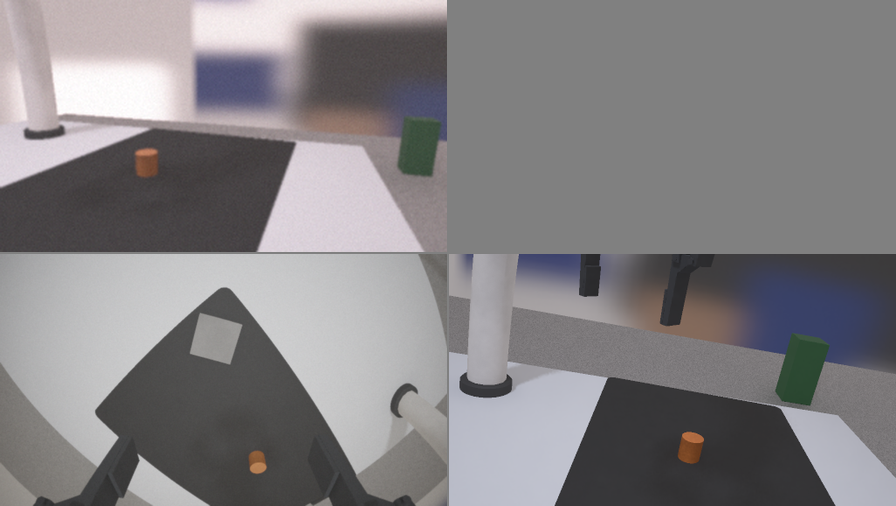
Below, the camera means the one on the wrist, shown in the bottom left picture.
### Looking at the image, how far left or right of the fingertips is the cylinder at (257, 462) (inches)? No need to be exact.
3 inches right

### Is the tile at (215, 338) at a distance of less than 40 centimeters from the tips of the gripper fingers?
yes

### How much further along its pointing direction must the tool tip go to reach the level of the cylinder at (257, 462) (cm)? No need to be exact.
25 centimeters

